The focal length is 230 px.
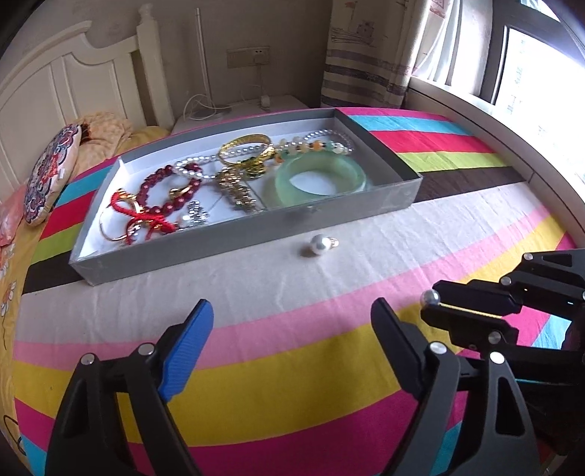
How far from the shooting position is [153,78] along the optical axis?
610mm

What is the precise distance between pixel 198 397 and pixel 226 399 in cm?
1.6

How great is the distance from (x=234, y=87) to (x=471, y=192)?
94.6cm

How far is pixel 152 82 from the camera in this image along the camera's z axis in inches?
24.35

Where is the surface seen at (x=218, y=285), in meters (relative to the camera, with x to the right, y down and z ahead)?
(-0.048, 0.031, 0.143)

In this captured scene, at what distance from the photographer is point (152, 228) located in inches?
6.05

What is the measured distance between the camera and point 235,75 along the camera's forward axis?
0.765 m

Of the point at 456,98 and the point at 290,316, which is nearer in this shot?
the point at 290,316

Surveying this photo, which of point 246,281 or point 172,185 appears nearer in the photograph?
point 246,281

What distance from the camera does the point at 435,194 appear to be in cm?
20.4

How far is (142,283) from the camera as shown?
0.142 m

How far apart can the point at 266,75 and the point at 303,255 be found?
3.174 ft

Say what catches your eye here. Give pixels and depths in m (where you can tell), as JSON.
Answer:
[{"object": "green bangle", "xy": [319, 178]}, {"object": "window", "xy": [536, 70]}, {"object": "nightstand", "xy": [237, 111], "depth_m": 0.753}, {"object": "patterned cushion", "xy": [50, 171]}, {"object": "grey jewelry box", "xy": [237, 235], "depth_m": 0.148}, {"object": "white headboard", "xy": [69, 88]}]

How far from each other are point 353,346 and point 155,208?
0.614 ft

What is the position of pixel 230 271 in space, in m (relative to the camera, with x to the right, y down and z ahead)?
(-0.042, 0.022, 0.150)

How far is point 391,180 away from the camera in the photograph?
0.200m

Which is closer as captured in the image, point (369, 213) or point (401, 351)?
point (401, 351)

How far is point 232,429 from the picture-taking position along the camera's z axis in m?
0.086
